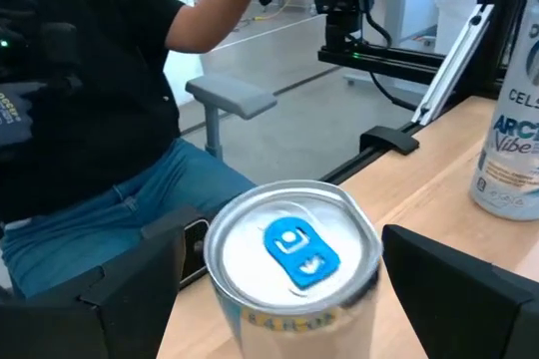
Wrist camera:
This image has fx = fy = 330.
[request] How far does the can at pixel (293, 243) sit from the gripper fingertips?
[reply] 0.014 metres
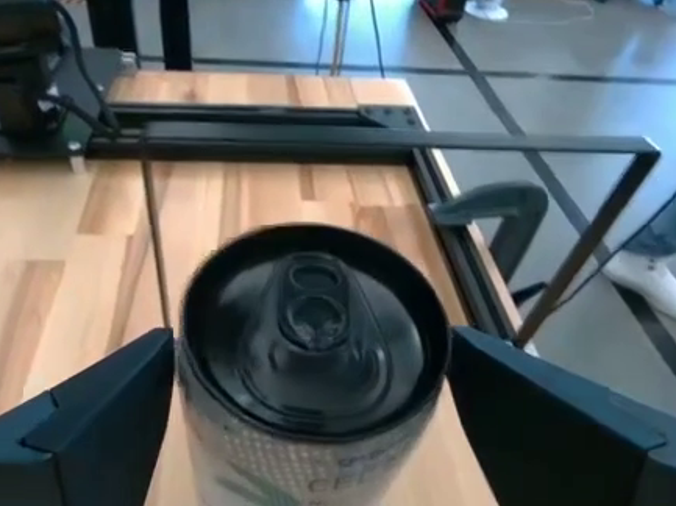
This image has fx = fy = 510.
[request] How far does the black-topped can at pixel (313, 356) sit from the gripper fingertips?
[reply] 0.015 metres
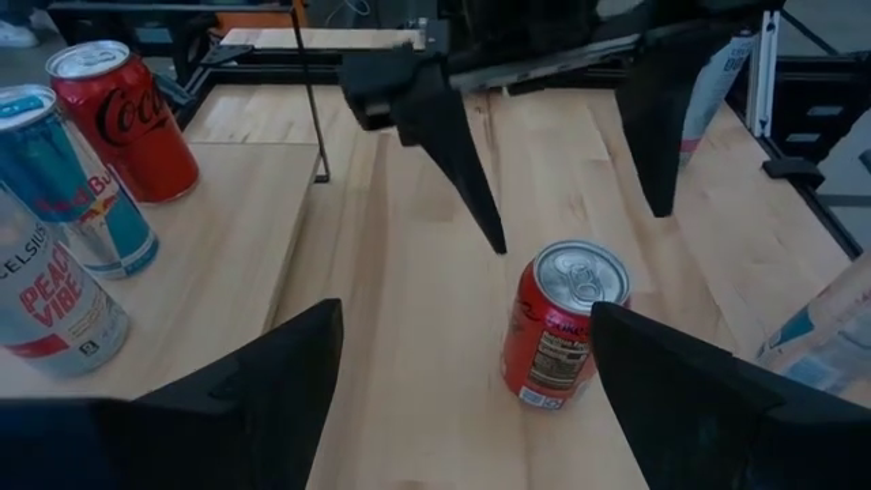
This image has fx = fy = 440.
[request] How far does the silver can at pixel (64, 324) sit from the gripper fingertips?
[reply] 0.277 metres
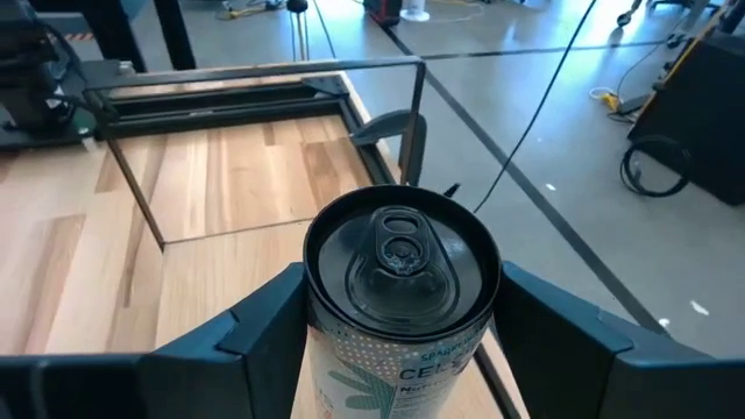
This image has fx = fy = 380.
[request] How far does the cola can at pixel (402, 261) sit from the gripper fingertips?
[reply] 0.010 metres
